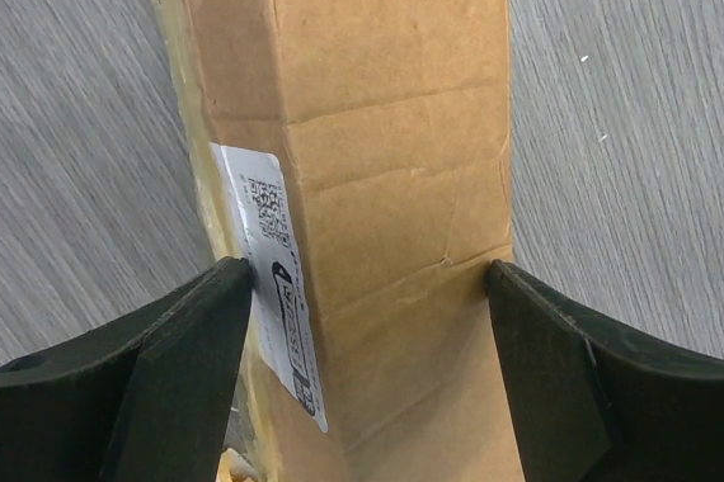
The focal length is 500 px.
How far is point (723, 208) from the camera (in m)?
0.23
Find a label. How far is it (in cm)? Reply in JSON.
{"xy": [250, 173], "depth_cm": 12.4}
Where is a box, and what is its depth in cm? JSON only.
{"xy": [335, 31], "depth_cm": 10.6}
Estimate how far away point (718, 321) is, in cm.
24.5
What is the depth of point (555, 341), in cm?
9.3
